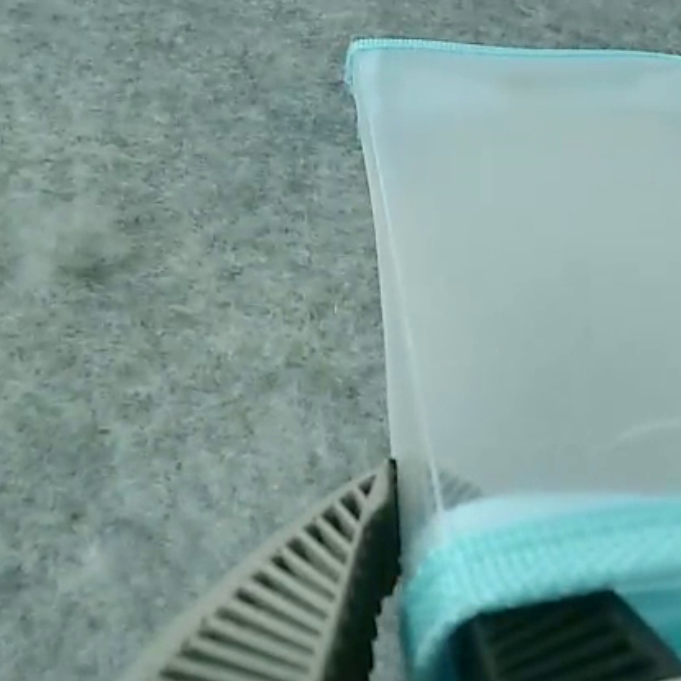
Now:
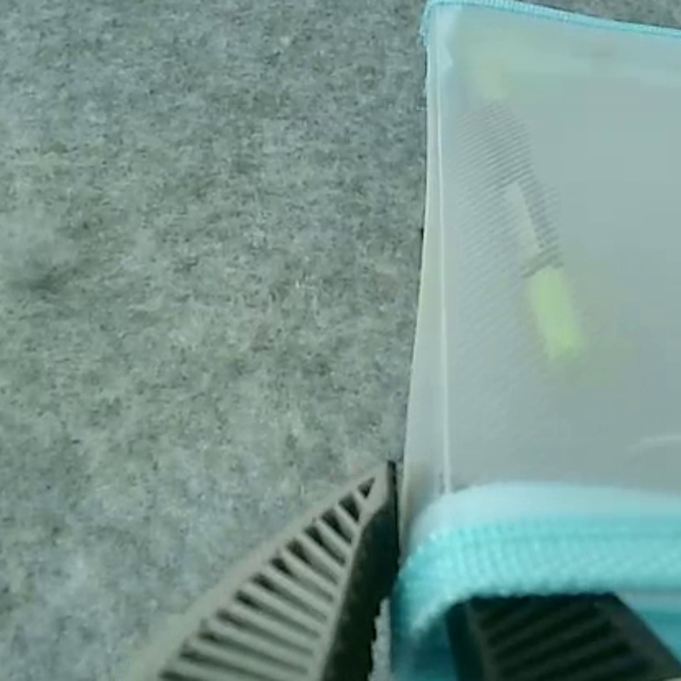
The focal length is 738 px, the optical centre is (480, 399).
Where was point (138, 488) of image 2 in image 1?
[160, 485]
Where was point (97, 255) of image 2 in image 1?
[145, 251]
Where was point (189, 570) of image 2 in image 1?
[200, 572]
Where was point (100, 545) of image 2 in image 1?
[117, 537]
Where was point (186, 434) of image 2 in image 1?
[212, 438]
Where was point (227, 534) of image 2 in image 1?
[240, 541]
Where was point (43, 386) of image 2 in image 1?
[78, 373]
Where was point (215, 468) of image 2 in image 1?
[237, 475]
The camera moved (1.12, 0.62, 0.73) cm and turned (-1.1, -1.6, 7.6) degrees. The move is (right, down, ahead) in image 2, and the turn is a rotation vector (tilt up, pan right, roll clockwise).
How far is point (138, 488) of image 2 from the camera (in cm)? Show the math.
Match in image 1: (160, 485)
Lens distortion: small
Corrected for the turn = (160, 485) rotated by (1.1, 1.6, -7.6) degrees = (198, 509)
Shift in x = 198 − 138 = 60 px
Pixels from centre = 198 − 480 = -282 px
Depth = (focal length × move right − pixels from centre × move ahead) / shift = (738 × 1.12 − (-282) × 0.73) / 60 = (826.56 − (-205.86)) / 60 = 1032.42 / 60 = 17.2 cm
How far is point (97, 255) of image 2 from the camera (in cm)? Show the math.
Match in image 1: (145, 251)
Lens distortion: small
Corrected for the turn = (145, 251) rotated by (1.1, 1.6, -7.6) degrees = (151, 282)
Shift in x = 151 − 97 = 54 px
Pixels from centre = 151 − 480 = -329 px
Depth = (focal length × move right − pixels from centre × move ahead) / shift = (738 × 1.12 − (-329) × 0.73) / 54 = (826.56 − (-240.17)) / 54 = 1066.73 / 54 = 19.8 cm
